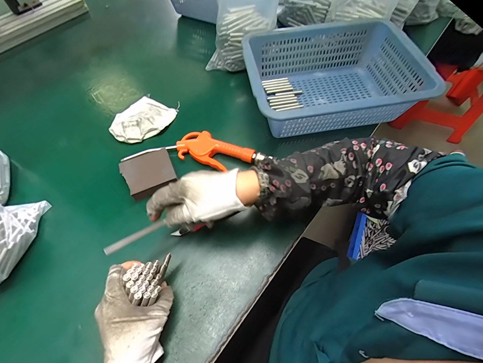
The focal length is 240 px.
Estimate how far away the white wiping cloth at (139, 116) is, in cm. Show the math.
Edge pixels: (115, 138), (166, 105)
True size ≈ 11.9 cm
Apparent size = √((166 - 115)² + (138 - 105)²) = 61 px
Distance from the camera = focal length · true size / apparent size = 240 · 11.9 / 61 = 46.8 cm
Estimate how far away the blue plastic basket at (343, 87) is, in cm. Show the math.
Edge pixels: (250, 88), (429, 61)
True size ≈ 34.5 cm
Apparent size = √((429 - 250)² + (88 - 61)²) = 181 px
Distance from the camera = focal length · true size / apparent size = 240 · 34.5 / 181 = 45.7 cm
